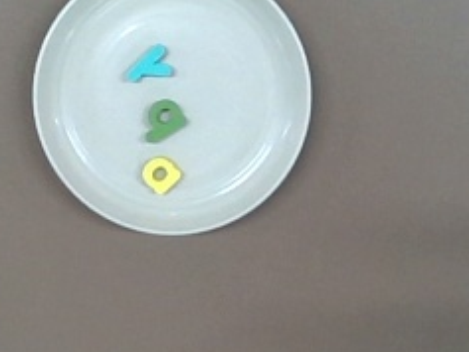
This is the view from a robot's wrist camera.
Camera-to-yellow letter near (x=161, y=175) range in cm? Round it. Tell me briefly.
Approximately 58 cm.
